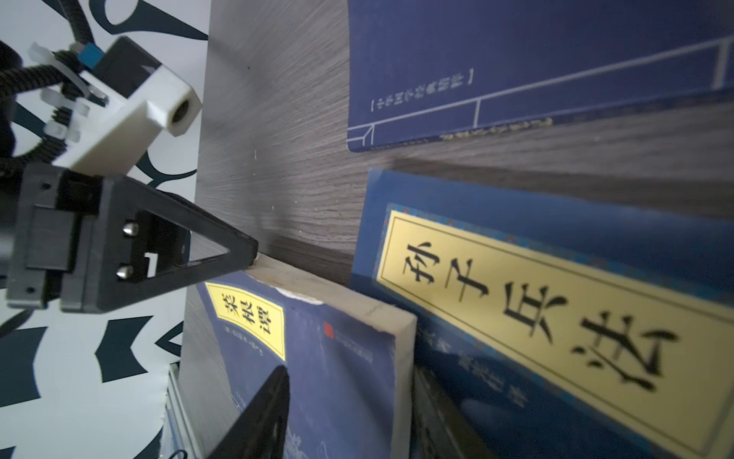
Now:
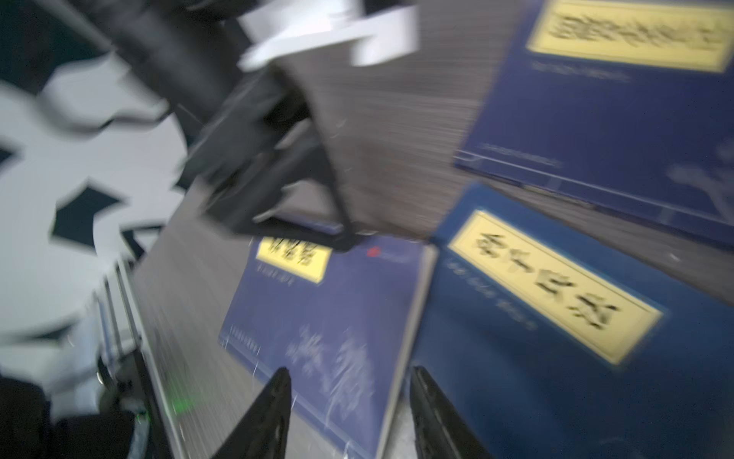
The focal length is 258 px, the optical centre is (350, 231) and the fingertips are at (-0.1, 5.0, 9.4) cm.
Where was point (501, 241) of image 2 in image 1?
[433, 252]
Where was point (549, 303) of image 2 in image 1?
[538, 346]
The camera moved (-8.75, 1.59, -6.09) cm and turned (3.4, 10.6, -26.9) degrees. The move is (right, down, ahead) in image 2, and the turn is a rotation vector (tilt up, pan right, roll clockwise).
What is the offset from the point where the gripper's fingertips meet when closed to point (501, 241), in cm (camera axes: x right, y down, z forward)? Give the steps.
Match in image 1: (433, 252)
Lens distortion: small
Without the rotation = (433, 252) rotated by (-3.4, -10.6, 26.9) degrees = (364, 290)
Parallax in x = 364 − 501 = -137 px
Pixels from centre = 364 − 350 = 14 px
Depth = (focal length × move right − pixels from centre × move ahead) / parallax = (258 × (-8.75) − 14 × (-6.09)) / (-137) = (-2257.5 − (-85.26)) / (-137) = -2172.24 / (-137) = 15.9 cm
Right of the camera = (x − centre x) × depth / focal length = (501 − 350) × 15.9 / 258 = 9.3 cm
Down from the camera = (y − centre y) × depth / focal length = (241 − 231) × 15.9 / 258 = 0.6 cm
Offset = (right, down, depth) − fingertips = (9.3, 0.6, 15.9) − (-0.1, 5.0, 9.4) = (9.4, -4.4, 6.5) cm
Would the fingertips close on that exact spot? no
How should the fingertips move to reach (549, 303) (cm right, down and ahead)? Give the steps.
Match in image 1: (538, 346)
Lens distortion: small
Without the rotation = (538, 346) rotated by (-3.4, -10.6, 26.9) degrees = (411, 412)
Parallax in x = 411 − 549 = -138 px
Pixels from centre = 411 − 350 = 61 px
Depth = (focal length × move right − pixels from centre × move ahead) / parallax = (258 × (-8.75) − 61 × (-6.09)) / (-138) = (-2257.5 − (-371.49)) / (-138) = -1886.01 / (-138) = 13.7 cm
Right of the camera ≈ 10.7 cm
Down from the camera ≈ 3.6 cm
Offset = (right, down, depth) − fingertips = (10.7, 3.6, 13.7) − (-0.1, 5.0, 9.4) = (10.8, -1.4, 4.3) cm
Would the fingertips close on that exact spot? no
